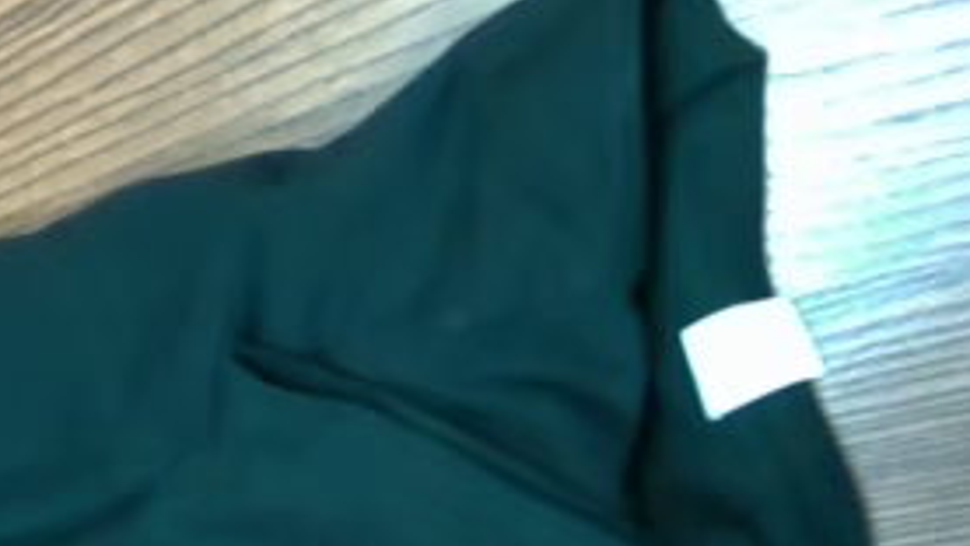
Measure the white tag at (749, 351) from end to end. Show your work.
Real span ≈ 3.3 cm
Endpoints: (694, 374), (804, 329)
Apparent span = √((804 − 694)² + (374 − 329)²) = 119 px
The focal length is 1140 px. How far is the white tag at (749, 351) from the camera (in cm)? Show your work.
Depth = focal length × real span ÷ apparent span = 1140 × 3.3 ÷ 119 = 31.6 cm
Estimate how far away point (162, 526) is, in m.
0.394
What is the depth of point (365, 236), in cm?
35.6
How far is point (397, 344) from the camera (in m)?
0.354
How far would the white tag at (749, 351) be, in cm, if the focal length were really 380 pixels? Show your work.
Depth = focal length × real span ÷ apparent span = 380 × 3.3 ÷ 119 = 10.5 cm
